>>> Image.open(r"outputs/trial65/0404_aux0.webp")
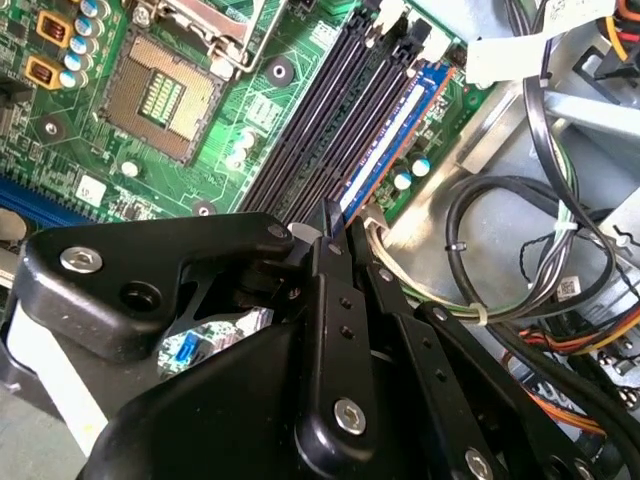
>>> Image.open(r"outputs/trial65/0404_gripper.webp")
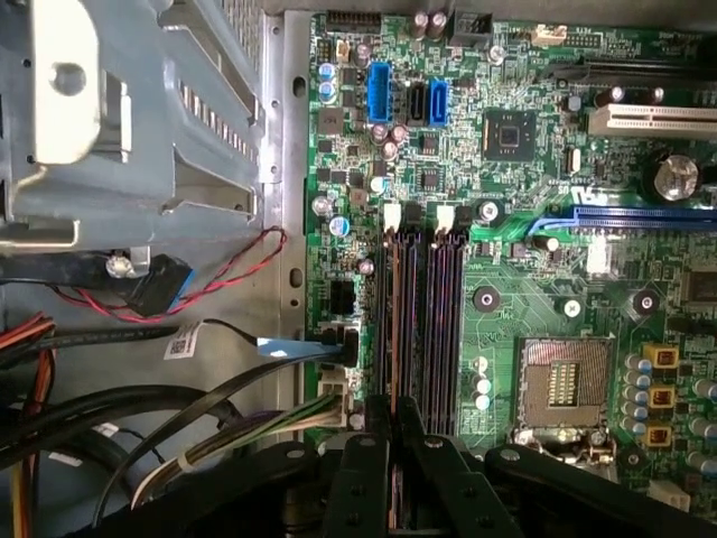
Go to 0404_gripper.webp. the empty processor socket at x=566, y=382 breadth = 0.041 metres
